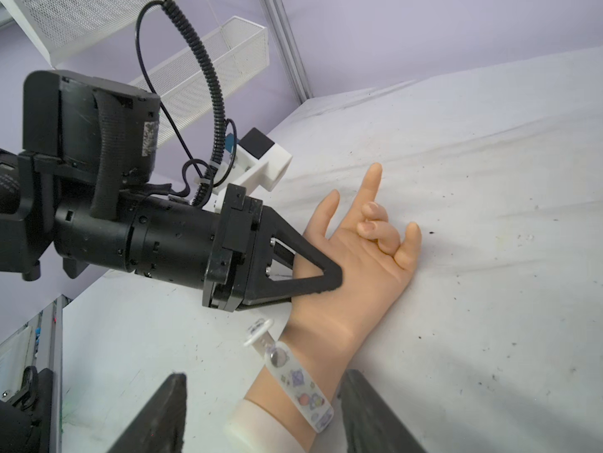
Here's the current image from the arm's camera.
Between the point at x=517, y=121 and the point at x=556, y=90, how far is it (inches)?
2.4 inches
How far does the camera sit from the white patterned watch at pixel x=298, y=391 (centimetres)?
15.7 centimetres
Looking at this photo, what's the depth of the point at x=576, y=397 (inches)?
6.6 inches
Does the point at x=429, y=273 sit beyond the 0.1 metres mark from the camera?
yes
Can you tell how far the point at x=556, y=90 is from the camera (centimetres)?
36.7 centimetres
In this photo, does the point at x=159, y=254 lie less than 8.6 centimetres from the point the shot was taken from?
no
